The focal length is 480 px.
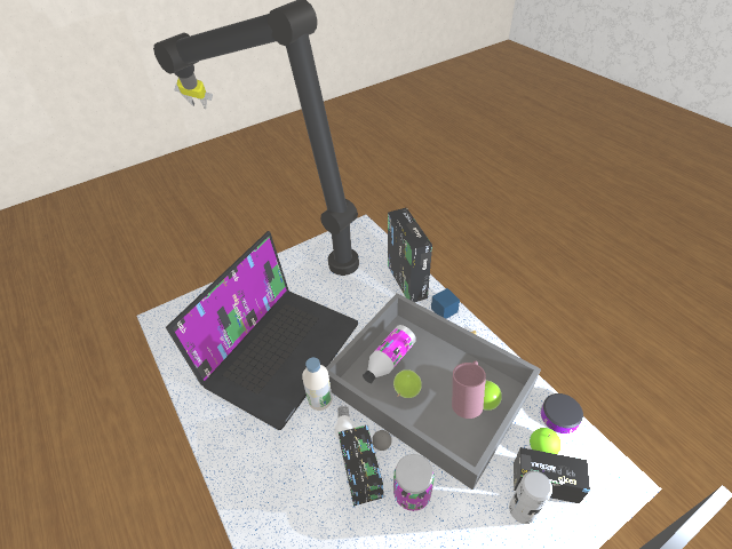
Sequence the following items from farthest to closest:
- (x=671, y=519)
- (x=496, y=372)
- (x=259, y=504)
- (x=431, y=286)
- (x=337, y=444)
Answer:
(x=671, y=519)
(x=431, y=286)
(x=496, y=372)
(x=337, y=444)
(x=259, y=504)

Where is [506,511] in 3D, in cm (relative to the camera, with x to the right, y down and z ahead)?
(27.8, 47.2, 95.1)

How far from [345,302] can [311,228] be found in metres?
1.66

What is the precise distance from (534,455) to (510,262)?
1836mm

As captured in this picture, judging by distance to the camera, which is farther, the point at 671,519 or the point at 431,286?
the point at 671,519

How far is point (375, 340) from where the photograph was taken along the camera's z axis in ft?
4.10

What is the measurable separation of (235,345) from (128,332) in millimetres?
1480

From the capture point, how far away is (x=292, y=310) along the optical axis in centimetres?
131.8

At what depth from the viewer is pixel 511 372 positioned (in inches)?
45.05

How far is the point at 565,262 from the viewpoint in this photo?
2.66 m

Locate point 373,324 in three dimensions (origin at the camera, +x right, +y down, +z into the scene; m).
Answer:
(0.019, 0.125, 1.200)

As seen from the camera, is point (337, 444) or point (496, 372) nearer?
point (337, 444)

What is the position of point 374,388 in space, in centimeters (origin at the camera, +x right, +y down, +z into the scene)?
(2.1, 27.4, 115.2)

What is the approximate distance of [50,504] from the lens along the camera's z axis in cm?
184.4

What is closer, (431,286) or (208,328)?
(208,328)

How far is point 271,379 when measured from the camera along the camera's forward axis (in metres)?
1.17

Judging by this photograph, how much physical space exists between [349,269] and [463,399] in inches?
21.79

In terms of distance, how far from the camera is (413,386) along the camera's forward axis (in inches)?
42.87

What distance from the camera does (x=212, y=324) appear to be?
3.711 ft

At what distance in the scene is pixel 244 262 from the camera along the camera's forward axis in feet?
3.84

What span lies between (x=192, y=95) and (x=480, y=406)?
3.627ft

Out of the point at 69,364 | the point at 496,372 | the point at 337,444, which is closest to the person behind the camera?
the point at 337,444

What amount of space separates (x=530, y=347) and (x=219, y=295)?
5.372 ft
